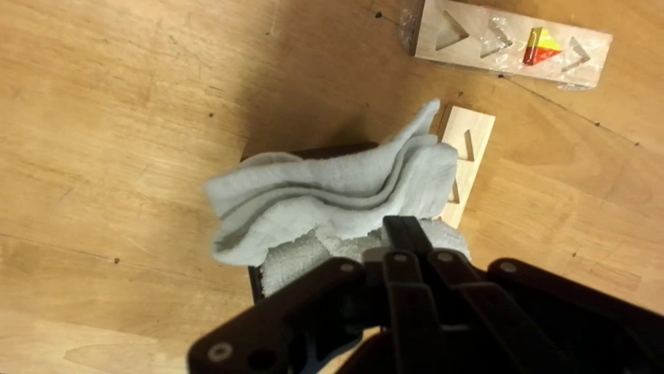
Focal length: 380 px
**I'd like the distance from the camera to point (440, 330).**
It's 3.4 inches away.

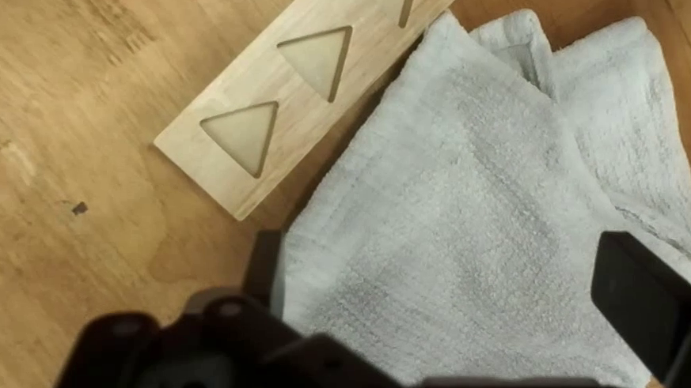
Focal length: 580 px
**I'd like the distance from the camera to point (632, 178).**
It's 12.8 inches away.

